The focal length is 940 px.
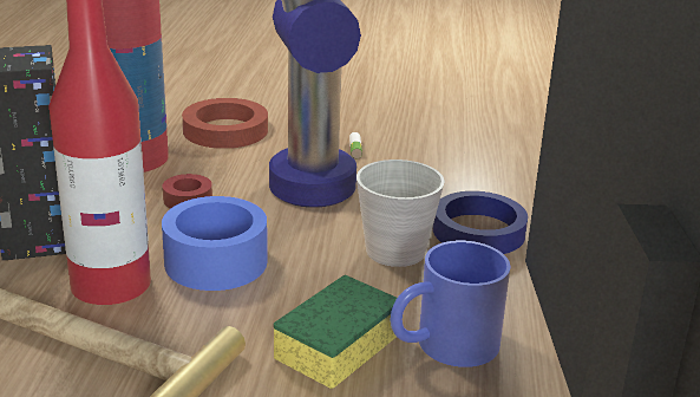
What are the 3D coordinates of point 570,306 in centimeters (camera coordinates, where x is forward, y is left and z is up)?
(66.8, -15.5, -7.6)

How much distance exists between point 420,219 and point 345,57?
19.4 cm

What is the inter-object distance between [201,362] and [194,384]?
0.02m

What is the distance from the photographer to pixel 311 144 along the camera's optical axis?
1037 millimetres

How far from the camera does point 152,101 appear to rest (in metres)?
1.09

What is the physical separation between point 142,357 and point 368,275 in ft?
0.83

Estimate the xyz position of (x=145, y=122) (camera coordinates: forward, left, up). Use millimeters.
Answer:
(1090, 238, 89)

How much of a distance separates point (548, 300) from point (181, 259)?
35.2cm

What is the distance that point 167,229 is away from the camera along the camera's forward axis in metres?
0.90

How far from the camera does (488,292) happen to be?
778 millimetres

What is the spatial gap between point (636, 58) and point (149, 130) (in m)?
0.69

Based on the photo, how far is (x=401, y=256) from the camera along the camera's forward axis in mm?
942

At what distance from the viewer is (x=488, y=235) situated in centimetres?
96.3

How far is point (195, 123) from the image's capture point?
1190 millimetres

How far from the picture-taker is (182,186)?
1.07 metres

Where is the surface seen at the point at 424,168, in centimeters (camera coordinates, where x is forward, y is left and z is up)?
(96.6, -7.6, 3.1)

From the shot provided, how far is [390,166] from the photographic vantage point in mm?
974
